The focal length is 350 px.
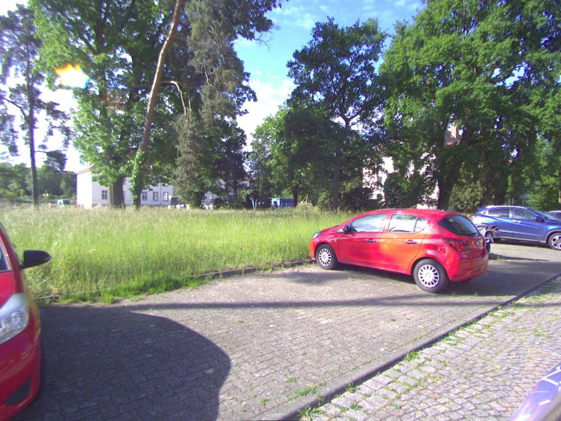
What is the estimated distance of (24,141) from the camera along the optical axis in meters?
38.0

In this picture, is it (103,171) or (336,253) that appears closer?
(336,253)

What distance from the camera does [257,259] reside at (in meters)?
8.35

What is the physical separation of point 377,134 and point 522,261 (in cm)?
2079

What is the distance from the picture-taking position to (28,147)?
3582cm

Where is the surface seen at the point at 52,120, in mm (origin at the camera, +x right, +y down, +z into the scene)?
(-25730, -9768, 38773)

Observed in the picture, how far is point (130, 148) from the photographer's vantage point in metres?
28.3

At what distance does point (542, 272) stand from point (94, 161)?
28.5 metres

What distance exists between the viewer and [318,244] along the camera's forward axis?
8.54 meters

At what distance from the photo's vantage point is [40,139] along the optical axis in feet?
122

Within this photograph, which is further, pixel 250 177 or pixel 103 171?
pixel 250 177

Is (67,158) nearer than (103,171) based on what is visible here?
No

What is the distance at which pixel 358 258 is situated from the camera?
7.63m

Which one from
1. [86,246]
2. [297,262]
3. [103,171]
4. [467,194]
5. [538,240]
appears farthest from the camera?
[467,194]

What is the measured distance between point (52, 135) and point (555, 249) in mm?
45284

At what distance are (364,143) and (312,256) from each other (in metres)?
20.8

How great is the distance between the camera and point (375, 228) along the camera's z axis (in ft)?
25.3

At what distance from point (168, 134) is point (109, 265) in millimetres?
21302

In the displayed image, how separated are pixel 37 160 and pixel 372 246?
133 feet

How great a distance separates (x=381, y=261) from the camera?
7.24m

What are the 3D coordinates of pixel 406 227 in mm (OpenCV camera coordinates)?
(2643, 334, 7357)

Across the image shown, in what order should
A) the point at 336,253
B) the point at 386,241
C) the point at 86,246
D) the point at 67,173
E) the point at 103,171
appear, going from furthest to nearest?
the point at 67,173
the point at 103,171
the point at 336,253
the point at 386,241
the point at 86,246

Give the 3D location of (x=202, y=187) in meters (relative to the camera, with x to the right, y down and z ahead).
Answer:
(-12.18, -3.42, 53.94)
